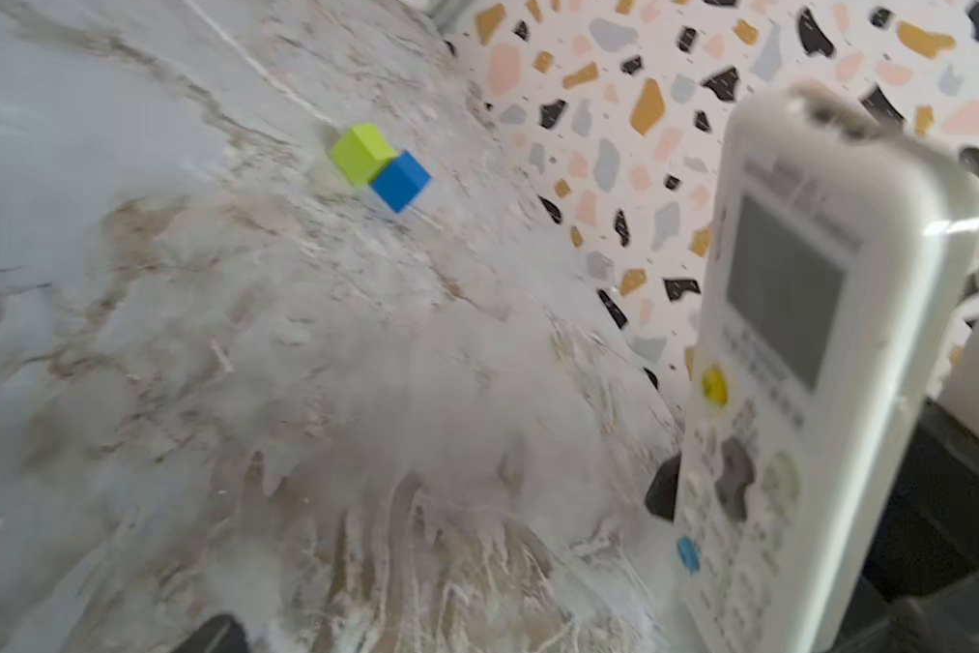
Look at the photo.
- Any idea how wide the white remote control is? Measure in cm. Roughly is fine. Write numbers in words.
- Four centimetres
- Estimate the camera's range to the white remote control. Measure in cm. Roughly is fine. Write numbers in words.
- Ten centimetres
